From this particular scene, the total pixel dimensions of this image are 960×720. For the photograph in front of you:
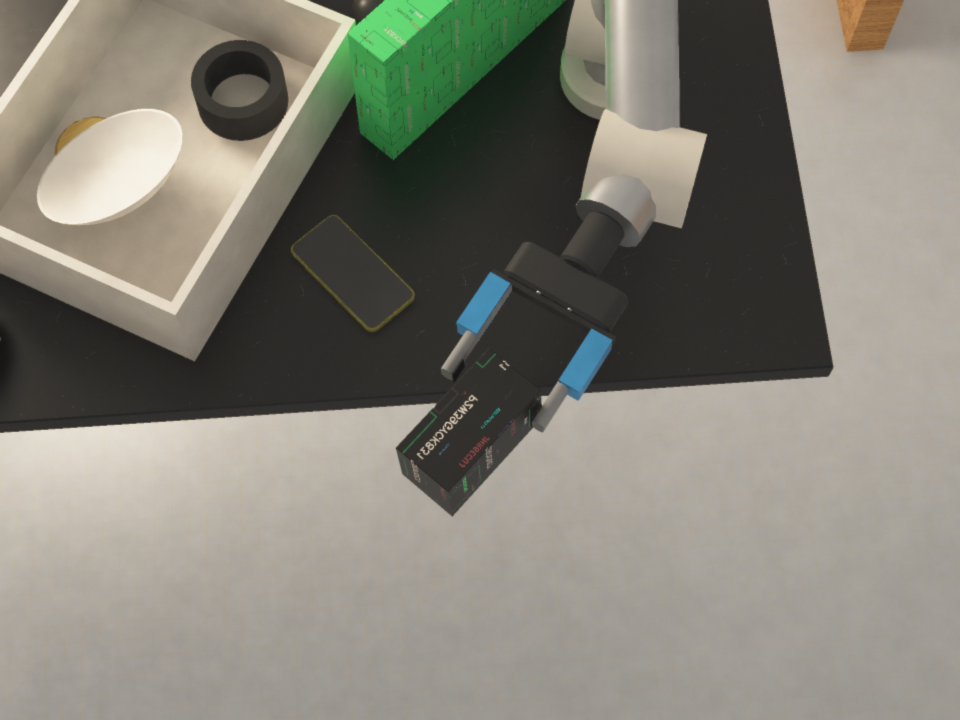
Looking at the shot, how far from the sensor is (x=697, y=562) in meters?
2.476

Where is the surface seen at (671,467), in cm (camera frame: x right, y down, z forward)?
(31.2, 17.5, 253.9)

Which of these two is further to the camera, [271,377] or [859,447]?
[859,447]

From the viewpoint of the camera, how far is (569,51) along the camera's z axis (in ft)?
5.703

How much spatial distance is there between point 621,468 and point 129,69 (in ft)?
3.549

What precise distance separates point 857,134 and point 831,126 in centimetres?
4.8

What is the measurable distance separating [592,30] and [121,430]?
1.209 meters

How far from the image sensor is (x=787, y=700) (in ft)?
7.844

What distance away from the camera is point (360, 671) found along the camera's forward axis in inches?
94.72

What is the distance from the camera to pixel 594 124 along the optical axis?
181.8 centimetres

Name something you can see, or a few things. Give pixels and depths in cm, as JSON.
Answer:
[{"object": "bowl", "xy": [110, 168], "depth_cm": 174.2}, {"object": "phone", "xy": [352, 273], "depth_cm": 173.1}]

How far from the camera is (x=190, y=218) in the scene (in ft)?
5.786

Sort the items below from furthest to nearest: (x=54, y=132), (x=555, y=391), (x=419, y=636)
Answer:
1. (x=419, y=636)
2. (x=54, y=132)
3. (x=555, y=391)

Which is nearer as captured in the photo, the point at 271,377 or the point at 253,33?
the point at 271,377

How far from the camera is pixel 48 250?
161.6 centimetres

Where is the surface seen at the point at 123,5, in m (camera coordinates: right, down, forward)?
(-0.421, -0.418, 1.840)

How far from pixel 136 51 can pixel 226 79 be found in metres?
0.116

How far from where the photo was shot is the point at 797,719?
93.69 inches
